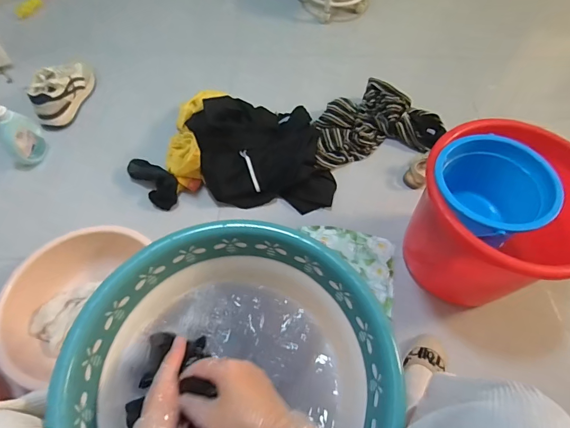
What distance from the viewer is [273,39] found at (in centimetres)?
160.8

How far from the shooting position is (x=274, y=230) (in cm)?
49.5

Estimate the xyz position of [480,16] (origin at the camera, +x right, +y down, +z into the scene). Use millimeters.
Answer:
(979, -985, 1823)

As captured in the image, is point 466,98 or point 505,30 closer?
point 505,30

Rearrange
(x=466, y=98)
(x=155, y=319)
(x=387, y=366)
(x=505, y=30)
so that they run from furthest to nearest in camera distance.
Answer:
(x=466, y=98) → (x=505, y=30) → (x=155, y=319) → (x=387, y=366)

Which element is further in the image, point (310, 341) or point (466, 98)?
point (466, 98)

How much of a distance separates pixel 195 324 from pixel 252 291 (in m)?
0.095

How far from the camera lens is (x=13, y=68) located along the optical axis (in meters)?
1.246

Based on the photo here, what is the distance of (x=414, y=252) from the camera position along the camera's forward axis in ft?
2.844

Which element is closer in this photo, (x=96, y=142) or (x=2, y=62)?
(x=96, y=142)

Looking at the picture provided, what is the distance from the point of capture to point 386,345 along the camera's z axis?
42.3 centimetres

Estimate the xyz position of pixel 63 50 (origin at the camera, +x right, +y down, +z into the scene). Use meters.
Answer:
(-0.815, -0.602, 1.345)

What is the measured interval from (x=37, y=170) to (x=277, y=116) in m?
0.685

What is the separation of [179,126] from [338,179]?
47.1 cm

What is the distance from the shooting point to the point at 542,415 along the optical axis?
0.307 meters

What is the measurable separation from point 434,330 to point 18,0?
1.902m

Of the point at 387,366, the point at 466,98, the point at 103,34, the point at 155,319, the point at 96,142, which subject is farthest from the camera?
the point at 466,98

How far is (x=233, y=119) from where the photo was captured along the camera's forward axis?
3.254ft

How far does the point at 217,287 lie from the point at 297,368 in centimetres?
16.5

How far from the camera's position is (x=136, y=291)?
18.73 inches

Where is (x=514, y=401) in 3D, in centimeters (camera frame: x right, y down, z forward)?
(20.5, 16.8, 32.6)

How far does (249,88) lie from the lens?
123.4cm

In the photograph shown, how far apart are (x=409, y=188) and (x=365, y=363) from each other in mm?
671
